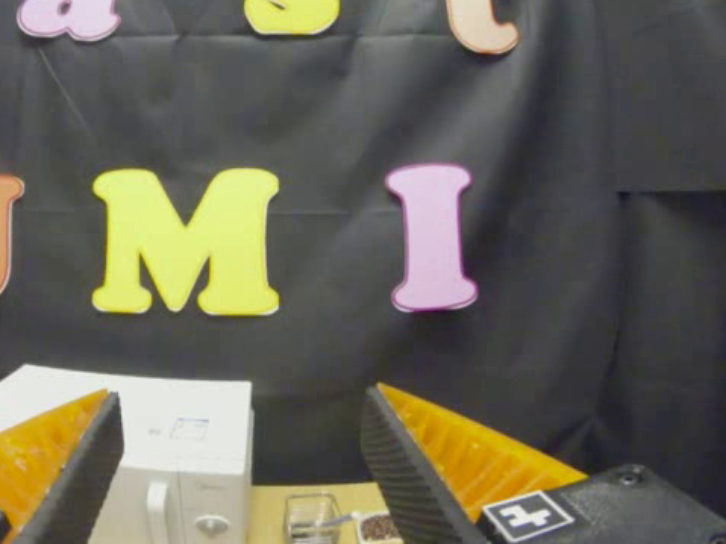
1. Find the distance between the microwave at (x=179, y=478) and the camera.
48.2 centimeters
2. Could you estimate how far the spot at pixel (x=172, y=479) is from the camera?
48.1 centimeters
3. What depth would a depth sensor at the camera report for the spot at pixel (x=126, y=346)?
82.9 centimeters
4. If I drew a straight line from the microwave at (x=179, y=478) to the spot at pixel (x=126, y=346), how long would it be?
43.9 centimeters
